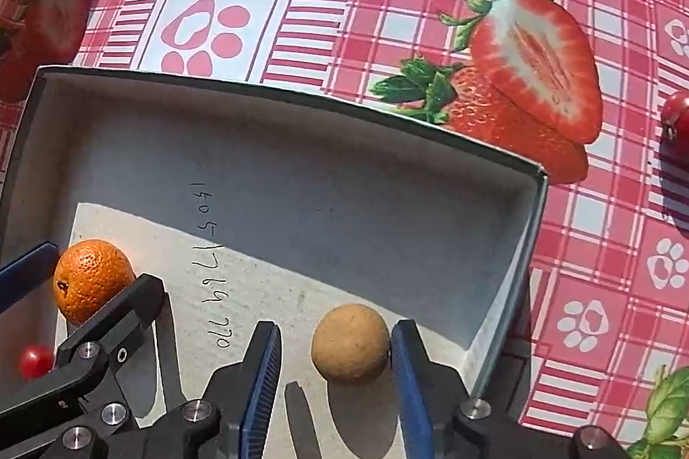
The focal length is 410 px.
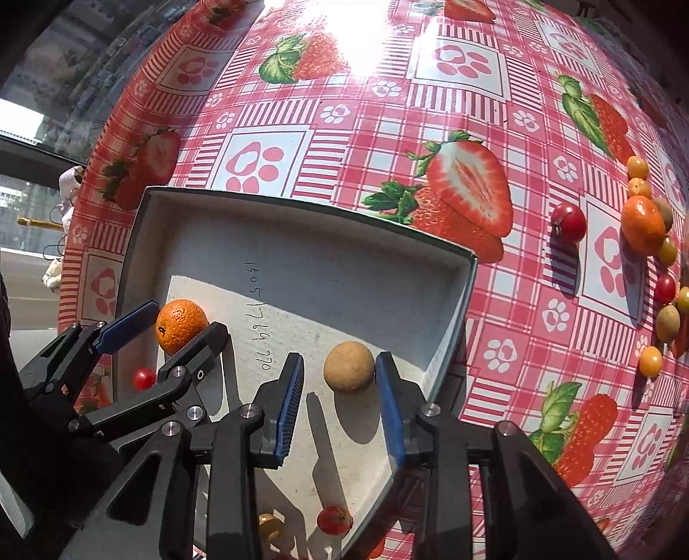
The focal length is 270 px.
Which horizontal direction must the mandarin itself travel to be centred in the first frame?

right

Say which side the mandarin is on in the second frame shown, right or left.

left

